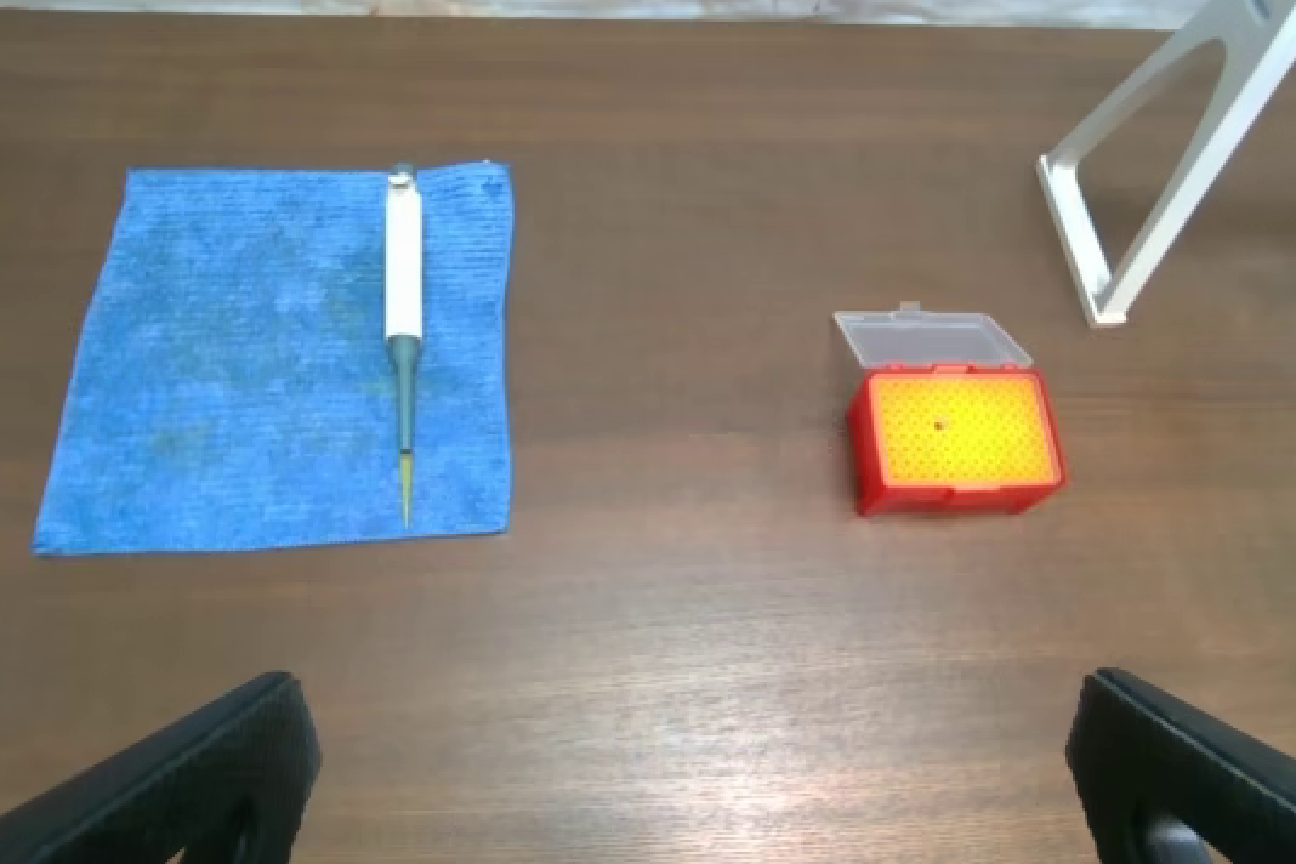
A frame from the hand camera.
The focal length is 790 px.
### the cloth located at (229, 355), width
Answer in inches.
~11.6 in

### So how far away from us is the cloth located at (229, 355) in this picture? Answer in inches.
~21.7 in

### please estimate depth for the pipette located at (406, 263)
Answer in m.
~0.562 m

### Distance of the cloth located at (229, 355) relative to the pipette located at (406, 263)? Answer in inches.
~5.5 in

